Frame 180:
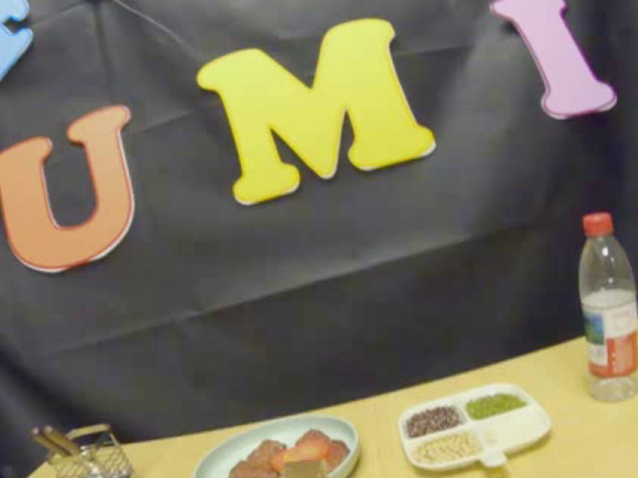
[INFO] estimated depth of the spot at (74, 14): 831 mm
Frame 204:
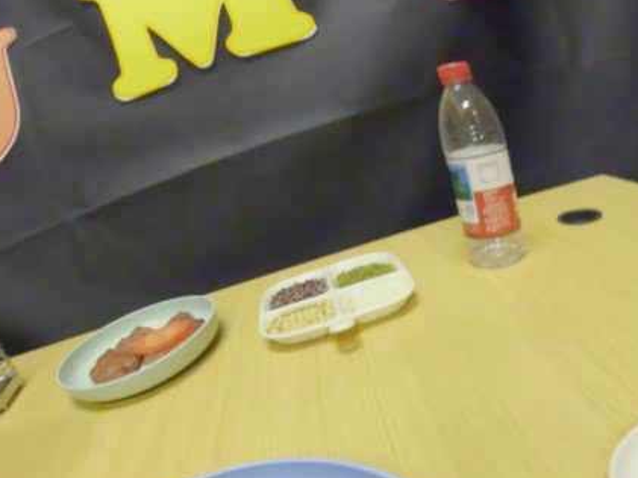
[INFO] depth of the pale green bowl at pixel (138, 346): 534 mm
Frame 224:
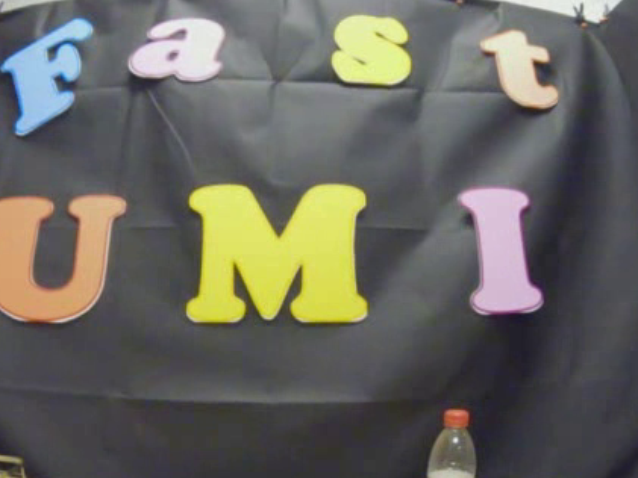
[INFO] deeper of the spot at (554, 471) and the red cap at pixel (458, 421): the spot at (554, 471)
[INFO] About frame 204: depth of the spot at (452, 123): 463 mm
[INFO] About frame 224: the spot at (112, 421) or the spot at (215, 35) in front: the spot at (112, 421)
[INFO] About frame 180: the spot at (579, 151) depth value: 801 mm
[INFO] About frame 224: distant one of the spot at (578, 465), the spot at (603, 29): the spot at (603, 29)
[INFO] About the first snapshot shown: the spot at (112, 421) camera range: 828 mm
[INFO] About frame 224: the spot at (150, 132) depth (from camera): 1034 mm
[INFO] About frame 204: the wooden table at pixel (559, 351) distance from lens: 316 mm
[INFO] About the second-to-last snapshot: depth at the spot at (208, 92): 775 mm
